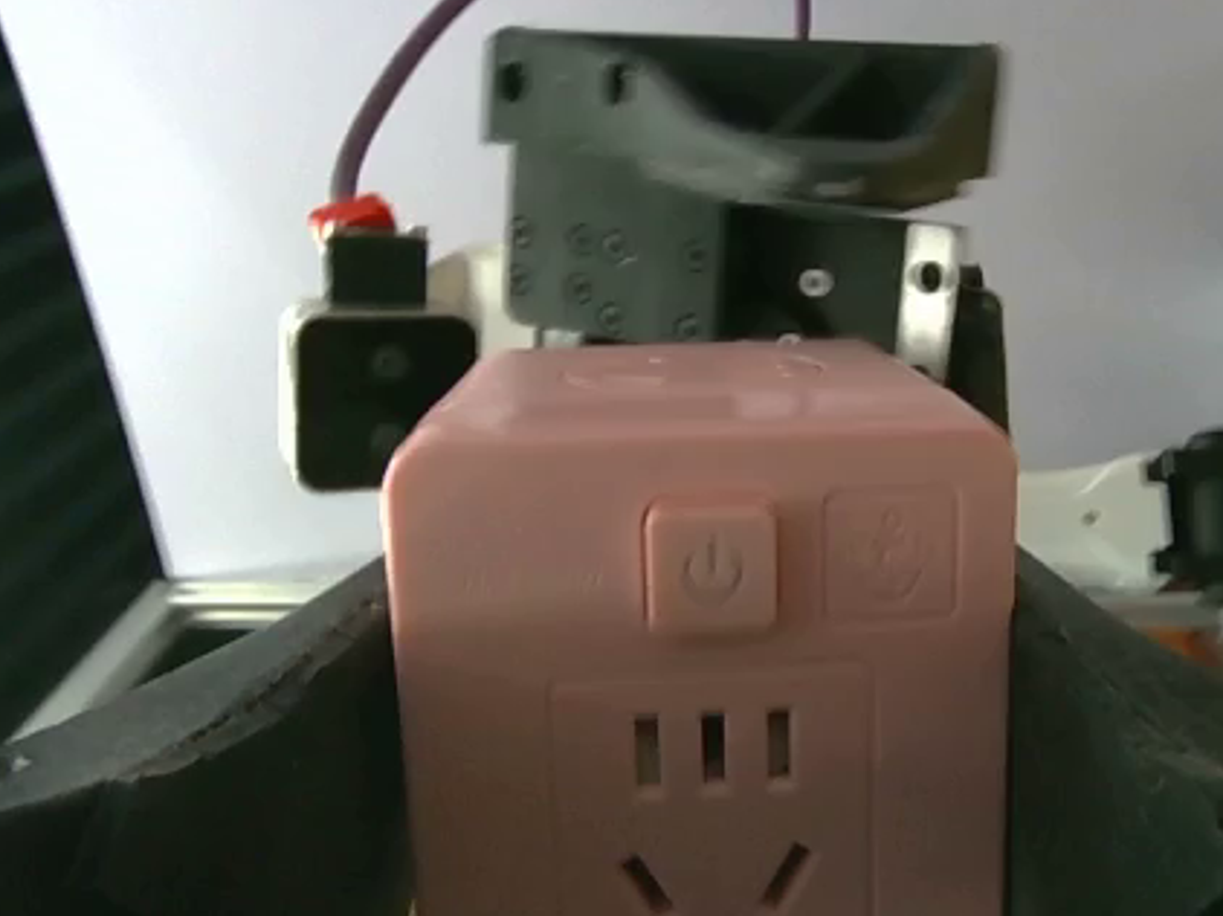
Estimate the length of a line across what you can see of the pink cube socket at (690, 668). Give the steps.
True span ≈ 5.7 cm
Edges: (400, 688), (1007, 648)
Span in pixels = sqrt((1007 - 400)^2 + (688 - 648)^2) = 608 px
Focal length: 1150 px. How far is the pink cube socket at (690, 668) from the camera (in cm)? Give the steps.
Distance from the camera = focal length * true span / span in pixels = 1150 * 5.7 / 608 = 10.8 cm
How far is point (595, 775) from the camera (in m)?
0.108
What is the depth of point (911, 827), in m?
0.110
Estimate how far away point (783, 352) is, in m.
0.148
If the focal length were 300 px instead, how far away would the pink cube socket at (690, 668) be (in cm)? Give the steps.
Distance from the camera = focal length * true span / span in pixels = 300 * 5.7 / 608 = 2.8 cm
